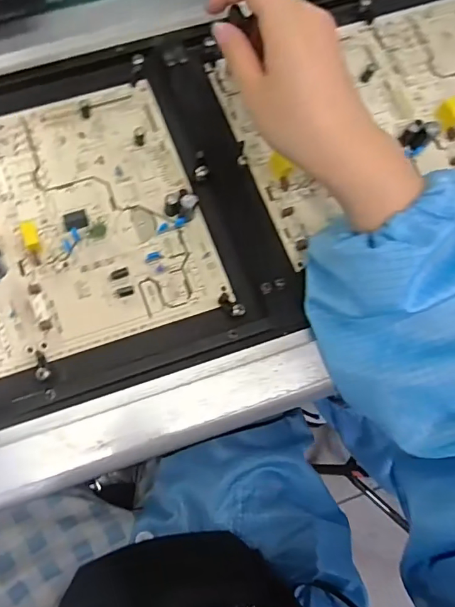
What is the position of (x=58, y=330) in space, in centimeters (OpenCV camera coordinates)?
(-12.2, 2.1, 31.1)

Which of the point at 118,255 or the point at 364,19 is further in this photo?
the point at 364,19

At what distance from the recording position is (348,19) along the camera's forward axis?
445 mm

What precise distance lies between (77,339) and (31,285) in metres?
0.051

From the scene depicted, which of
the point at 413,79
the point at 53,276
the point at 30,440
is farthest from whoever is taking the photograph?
the point at 413,79

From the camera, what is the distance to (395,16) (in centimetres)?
45.8

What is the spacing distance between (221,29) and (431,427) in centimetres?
28.9

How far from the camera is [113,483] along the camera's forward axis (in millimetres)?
568

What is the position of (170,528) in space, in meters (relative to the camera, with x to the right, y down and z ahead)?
(-0.061, 0.231, 0.448)

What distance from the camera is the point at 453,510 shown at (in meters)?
0.294

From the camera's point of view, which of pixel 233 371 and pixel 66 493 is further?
pixel 66 493

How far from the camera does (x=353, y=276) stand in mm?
303

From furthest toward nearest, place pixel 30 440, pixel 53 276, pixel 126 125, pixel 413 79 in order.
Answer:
pixel 413 79 → pixel 126 125 → pixel 53 276 → pixel 30 440

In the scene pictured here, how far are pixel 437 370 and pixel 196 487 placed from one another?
0.885ft

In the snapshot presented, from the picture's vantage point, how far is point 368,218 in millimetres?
310

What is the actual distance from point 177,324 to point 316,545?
10.32 inches

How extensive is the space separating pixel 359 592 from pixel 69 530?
0.290 m

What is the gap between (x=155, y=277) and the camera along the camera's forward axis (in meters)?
0.338

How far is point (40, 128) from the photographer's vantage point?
35.9cm

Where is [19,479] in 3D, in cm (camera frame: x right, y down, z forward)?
(-13.5, 11.4, 26.8)

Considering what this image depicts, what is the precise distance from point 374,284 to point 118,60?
26.6cm

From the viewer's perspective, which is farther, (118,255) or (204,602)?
(204,602)

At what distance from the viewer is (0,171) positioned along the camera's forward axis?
34.0cm
